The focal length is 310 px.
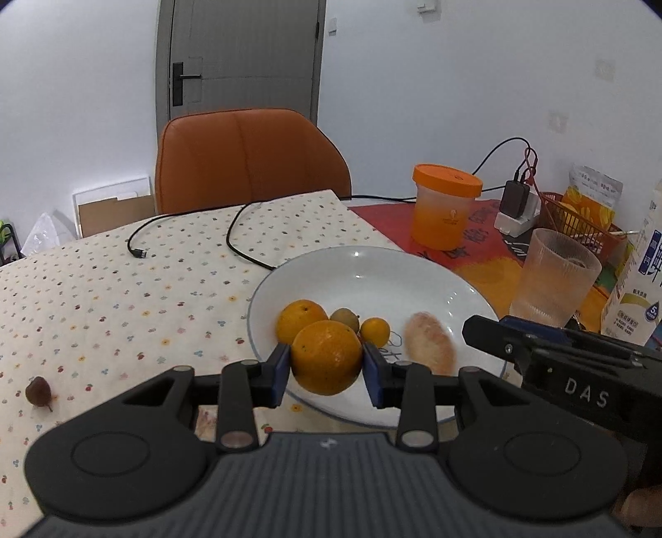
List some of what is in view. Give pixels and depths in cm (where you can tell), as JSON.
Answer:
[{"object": "white plate", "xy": [372, 269], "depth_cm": 30.5}, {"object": "dotted tablecloth", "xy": [124, 282], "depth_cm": 29.2}, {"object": "brown fruit", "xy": [38, 391]}]

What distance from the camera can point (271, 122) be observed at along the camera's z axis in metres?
0.634

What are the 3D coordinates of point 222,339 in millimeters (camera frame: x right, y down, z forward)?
(-88, 53, 242)

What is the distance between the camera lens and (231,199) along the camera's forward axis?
59.3cm

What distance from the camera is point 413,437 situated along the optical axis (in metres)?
0.061

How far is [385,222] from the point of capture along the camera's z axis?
0.482 m

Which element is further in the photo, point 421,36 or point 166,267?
point 421,36

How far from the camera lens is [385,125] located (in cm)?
111.0

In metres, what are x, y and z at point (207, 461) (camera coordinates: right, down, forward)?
(-0.025, 0.038, 0.051)

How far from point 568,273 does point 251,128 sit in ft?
2.113

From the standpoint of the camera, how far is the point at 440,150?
0.898 m

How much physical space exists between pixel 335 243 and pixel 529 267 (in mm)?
238

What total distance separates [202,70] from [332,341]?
1.590 metres

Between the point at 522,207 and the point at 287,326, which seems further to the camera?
the point at 522,207

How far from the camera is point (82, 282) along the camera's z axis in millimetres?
283

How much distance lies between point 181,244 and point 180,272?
0.069 m

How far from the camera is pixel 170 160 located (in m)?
0.462

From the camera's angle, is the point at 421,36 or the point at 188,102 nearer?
the point at 421,36
